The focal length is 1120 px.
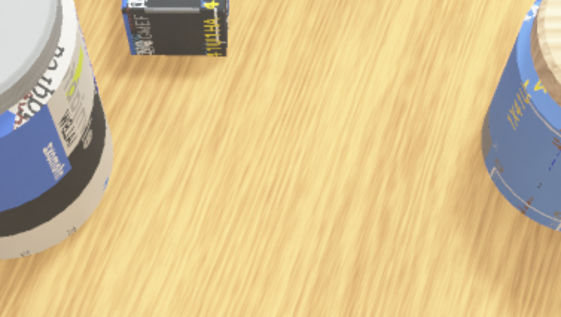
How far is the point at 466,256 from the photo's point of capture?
457 mm

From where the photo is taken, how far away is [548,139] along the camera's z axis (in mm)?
403

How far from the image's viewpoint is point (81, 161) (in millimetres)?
415

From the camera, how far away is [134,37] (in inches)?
18.80

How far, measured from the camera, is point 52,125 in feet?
1.227

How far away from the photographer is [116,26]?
0.498 meters
